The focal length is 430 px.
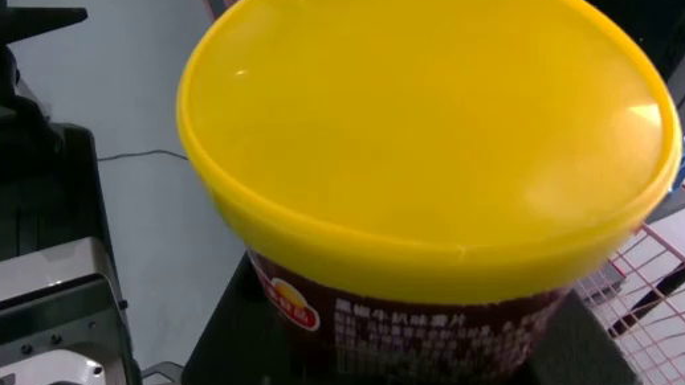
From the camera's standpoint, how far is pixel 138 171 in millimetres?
1703

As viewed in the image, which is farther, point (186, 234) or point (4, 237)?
point (186, 234)

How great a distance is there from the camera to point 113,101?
194.2 cm

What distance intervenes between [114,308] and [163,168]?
1343mm

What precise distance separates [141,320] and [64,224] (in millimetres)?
972

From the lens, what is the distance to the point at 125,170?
1711 mm

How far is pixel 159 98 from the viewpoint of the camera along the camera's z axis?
6.304 feet

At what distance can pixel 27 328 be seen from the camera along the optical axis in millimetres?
427

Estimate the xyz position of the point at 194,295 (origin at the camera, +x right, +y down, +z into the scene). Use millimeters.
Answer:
(-459, 320, 1364)

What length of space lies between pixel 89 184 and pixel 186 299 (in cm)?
91.6

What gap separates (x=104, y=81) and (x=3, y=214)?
181.1 cm

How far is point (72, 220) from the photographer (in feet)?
1.599

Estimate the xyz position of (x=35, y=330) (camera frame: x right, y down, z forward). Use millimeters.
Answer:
(-298, 134, 428)

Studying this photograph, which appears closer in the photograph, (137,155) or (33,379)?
(33,379)

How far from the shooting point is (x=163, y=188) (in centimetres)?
163.1

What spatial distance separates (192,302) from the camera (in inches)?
53.14

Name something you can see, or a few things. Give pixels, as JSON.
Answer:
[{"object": "yellow lid", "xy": [423, 122]}]
